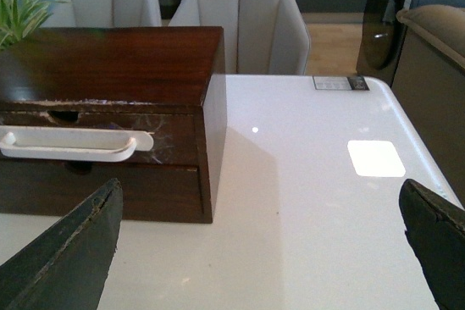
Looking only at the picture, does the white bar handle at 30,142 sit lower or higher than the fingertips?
higher
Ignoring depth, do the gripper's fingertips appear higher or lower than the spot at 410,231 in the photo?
higher
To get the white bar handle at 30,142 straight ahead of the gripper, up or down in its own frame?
down
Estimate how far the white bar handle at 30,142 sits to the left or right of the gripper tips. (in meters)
left: 0.257 m
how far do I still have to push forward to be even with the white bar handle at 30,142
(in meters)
0.264 m
